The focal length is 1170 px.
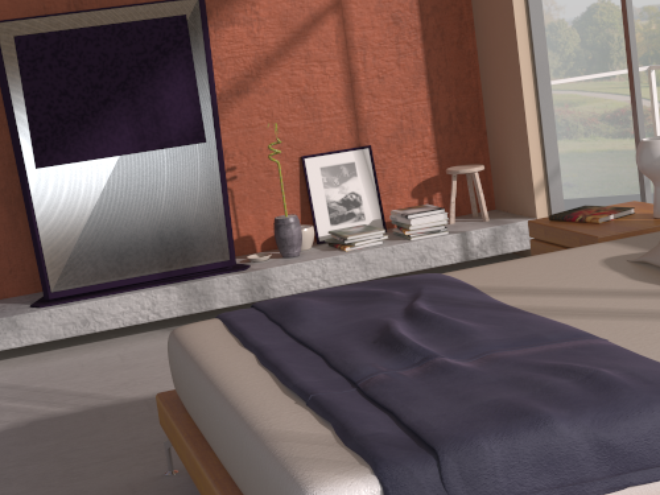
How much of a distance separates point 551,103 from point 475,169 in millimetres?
606

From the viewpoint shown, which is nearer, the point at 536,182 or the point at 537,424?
the point at 537,424

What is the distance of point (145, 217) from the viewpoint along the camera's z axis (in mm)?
6553

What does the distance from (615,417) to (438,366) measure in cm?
56

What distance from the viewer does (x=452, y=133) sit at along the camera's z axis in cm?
754

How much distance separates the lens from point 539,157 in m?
7.11

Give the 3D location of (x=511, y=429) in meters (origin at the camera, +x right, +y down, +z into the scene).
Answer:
(0.40, 0.40, 2.65)

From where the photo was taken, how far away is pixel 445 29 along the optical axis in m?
7.44

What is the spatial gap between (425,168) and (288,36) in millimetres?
1233

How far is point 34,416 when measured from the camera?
533 cm

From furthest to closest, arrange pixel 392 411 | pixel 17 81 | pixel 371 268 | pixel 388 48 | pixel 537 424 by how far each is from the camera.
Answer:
pixel 388 48 → pixel 371 268 → pixel 17 81 → pixel 392 411 → pixel 537 424

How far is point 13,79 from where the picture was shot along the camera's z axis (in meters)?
6.29

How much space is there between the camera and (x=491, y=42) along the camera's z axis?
7300 mm

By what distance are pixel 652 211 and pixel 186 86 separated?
2.72 metres

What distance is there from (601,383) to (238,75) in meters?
4.62

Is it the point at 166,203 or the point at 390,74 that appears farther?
the point at 390,74

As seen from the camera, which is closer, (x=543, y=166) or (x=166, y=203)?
(x=166, y=203)

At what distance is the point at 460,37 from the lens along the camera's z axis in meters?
7.48

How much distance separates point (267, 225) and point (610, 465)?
15.5 feet

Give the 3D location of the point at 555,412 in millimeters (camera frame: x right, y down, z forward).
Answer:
(510, 373, 2697)

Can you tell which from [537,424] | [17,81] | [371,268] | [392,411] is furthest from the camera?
[371,268]

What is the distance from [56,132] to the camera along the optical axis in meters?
6.38

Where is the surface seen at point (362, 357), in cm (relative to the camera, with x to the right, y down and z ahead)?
(9, 31, 334)
